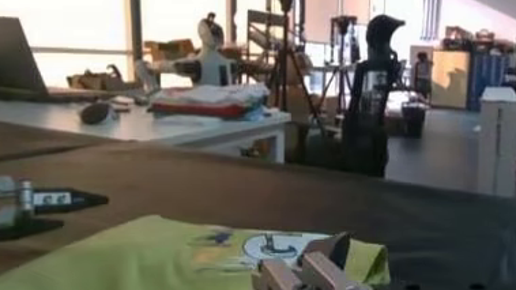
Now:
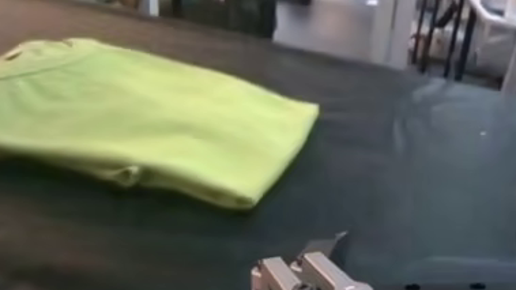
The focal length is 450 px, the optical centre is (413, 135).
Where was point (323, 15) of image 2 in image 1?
[432, 145]
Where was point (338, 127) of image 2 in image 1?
[439, 266]
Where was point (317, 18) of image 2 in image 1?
[427, 148]
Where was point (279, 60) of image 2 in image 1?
[383, 196]
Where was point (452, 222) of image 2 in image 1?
out of view
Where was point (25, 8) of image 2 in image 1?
[175, 166]
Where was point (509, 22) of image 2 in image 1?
out of view
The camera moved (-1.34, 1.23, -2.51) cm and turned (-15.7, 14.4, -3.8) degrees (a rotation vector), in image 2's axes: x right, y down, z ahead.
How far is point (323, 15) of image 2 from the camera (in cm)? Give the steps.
Same point in image 1: (432, 145)
Lens distortion: small
Without the rotation = (432, 145) rotated by (15.7, -14.4, 3.8) degrees = (319, 15)
Shift in x = 319 - 323 = -4 px, too small to triangulate
Depth ≈ 480.4 cm
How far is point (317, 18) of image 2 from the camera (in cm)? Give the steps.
Same point in image 1: (427, 148)
Lens distortion: small
Without the rotation = (427, 148) rotated by (15.7, -14.4, 3.8) degrees = (314, 18)
Shift in x = 314 - 317 = -3 px, too small to triangulate
Depth ≈ 462.8 cm
